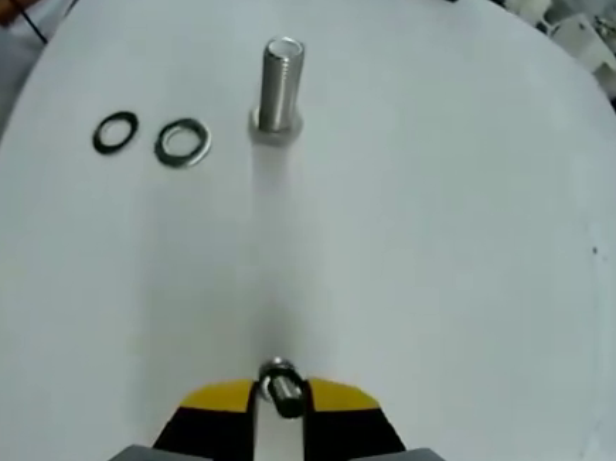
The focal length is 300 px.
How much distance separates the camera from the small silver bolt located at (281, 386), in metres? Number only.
0.114
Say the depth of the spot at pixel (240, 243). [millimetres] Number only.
155
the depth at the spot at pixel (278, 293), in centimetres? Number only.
15.1
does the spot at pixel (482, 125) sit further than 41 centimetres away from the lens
Nope
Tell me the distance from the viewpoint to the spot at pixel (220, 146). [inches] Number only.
6.7
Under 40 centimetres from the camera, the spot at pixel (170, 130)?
Yep
